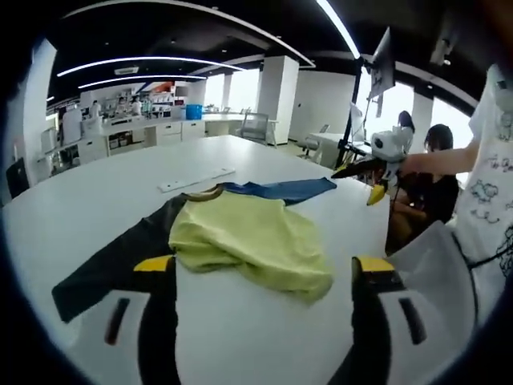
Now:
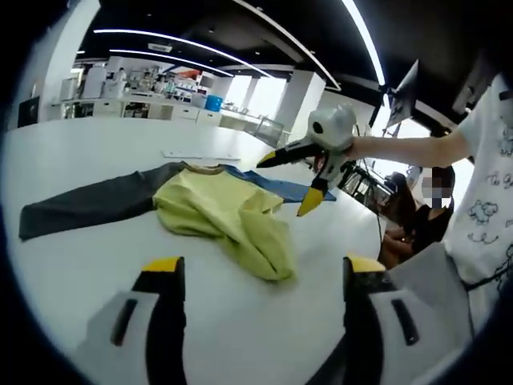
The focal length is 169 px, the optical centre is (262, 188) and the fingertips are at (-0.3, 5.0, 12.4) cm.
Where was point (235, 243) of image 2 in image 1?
[256, 268]
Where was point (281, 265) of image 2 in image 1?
[309, 277]
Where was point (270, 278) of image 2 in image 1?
[300, 292]
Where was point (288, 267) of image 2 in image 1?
[317, 276]
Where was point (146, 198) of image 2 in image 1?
[162, 245]
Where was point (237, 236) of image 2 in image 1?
[256, 259]
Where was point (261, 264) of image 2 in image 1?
[288, 281]
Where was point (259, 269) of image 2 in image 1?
[286, 287]
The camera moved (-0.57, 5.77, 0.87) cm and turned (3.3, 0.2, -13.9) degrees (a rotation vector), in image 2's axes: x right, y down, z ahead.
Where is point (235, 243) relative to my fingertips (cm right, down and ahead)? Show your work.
In image 1: (256, 268)
Lens distortion: too large to triangulate
Depth ≈ 24.5 cm
Right of the camera ≈ -4.2 cm
Down from the camera ≈ 8.4 cm
Offset = (right, down, depth) - fingertips = (-4.2, 8.4, 24.5) - (-0.3, 5.0, 12.4) = (-3.9, 3.4, 12.1) cm
Is that point where the fingertips would close? no
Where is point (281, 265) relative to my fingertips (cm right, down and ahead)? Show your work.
In image 1: (309, 277)
Lens distortion: too large to triangulate
Depth ≈ 21.0 cm
Right of the camera ≈ 2.6 cm
Down from the camera ≈ 10.4 cm
Offset = (right, down, depth) - fingertips = (2.6, 10.4, 21.0) - (-0.3, 5.0, 12.4) = (2.9, 5.4, 8.6) cm
Is that point where the fingertips would close? no
